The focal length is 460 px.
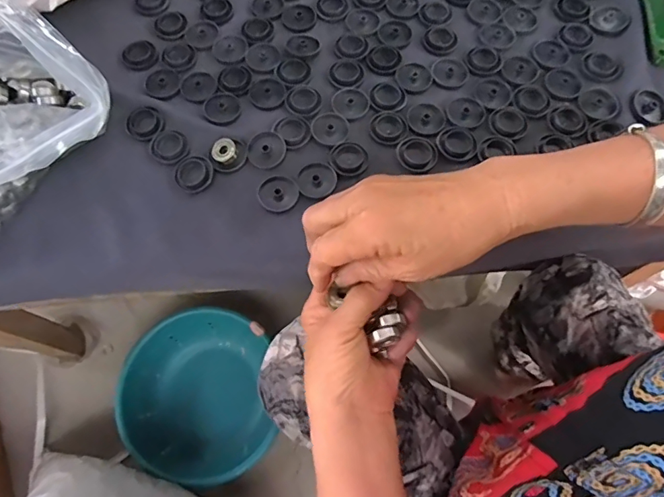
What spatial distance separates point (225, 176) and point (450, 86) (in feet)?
0.729

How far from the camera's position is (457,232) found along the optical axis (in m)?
0.261

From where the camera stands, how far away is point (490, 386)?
2.667 feet

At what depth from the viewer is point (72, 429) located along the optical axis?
2.524ft

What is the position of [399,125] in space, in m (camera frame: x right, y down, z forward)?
(0.061, -0.111, 0.417)

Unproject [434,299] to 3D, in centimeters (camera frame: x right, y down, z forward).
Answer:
(17.1, 8.5, 77.4)

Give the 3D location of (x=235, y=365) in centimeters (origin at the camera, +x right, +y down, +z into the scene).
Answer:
(-17.1, 20.6, 80.4)

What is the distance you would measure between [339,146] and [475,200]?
0.552 ft

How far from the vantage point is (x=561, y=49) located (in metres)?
0.444

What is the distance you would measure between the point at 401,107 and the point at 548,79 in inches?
5.49

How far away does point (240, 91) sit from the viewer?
421 mm

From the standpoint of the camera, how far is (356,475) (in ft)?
0.957

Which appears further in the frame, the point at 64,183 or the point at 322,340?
the point at 64,183

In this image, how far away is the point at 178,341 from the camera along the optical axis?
782mm

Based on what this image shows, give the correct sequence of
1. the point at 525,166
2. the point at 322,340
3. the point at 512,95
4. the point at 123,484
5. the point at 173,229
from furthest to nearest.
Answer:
the point at 123,484, the point at 512,95, the point at 173,229, the point at 322,340, the point at 525,166

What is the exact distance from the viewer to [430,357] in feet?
2.688

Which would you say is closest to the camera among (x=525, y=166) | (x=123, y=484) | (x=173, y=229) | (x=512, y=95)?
(x=525, y=166)

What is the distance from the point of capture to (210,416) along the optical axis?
0.791 meters

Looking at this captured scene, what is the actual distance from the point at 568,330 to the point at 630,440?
215 mm

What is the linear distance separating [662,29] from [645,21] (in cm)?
1.9

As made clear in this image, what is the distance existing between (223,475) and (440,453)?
426mm

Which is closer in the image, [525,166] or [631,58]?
[525,166]

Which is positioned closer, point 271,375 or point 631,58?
point 271,375
